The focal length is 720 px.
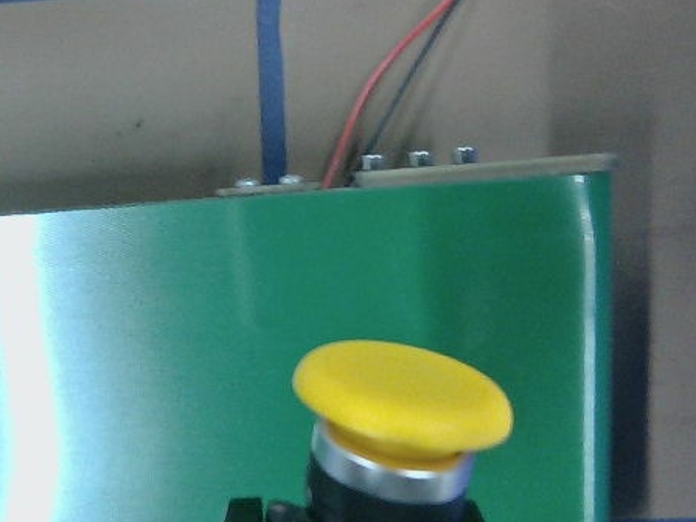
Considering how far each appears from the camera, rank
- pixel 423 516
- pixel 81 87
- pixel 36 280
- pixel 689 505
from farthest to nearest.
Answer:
pixel 689 505, pixel 81 87, pixel 36 280, pixel 423 516

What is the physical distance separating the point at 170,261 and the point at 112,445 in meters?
0.066

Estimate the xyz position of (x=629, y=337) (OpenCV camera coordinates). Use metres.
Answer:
(0.116, 0.032, 0.307)

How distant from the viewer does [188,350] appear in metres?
0.233

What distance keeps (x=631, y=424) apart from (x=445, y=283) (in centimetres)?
13.5

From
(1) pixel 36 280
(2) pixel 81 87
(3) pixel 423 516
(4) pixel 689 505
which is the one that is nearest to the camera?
(3) pixel 423 516

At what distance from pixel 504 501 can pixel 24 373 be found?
0.541 ft

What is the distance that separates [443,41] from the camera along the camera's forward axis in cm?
29.2

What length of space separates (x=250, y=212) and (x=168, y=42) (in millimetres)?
105

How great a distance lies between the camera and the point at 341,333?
0.765 ft

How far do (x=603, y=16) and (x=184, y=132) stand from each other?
17.1 centimetres

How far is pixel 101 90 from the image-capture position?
29.2cm

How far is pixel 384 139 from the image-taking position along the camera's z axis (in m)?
0.295

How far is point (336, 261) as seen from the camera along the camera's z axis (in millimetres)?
230

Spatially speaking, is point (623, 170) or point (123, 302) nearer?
point (123, 302)

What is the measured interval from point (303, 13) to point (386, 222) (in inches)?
4.34

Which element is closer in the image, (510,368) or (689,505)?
(510,368)

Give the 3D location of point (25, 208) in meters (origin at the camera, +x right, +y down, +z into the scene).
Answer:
(-0.136, -0.022, 0.298)

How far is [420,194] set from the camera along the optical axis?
0.743ft

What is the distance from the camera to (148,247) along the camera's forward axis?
8.98 inches

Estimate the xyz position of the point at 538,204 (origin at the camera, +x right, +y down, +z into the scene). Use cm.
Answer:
(5.8, -1.7, 22.7)

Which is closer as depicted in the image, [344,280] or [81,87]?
[344,280]

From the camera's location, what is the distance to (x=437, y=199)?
0.227 meters
